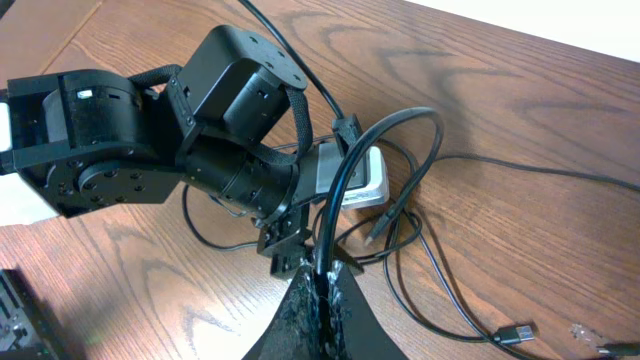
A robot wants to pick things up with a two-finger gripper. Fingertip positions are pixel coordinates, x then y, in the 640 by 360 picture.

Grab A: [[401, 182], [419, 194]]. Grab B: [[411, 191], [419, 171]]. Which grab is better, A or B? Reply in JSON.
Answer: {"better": "A", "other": "too_narrow"}

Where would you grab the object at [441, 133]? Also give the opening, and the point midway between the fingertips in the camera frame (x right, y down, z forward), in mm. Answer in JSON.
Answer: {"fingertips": [[402, 174], [428, 188]], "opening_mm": 36, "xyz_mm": [123, 4, 405]}

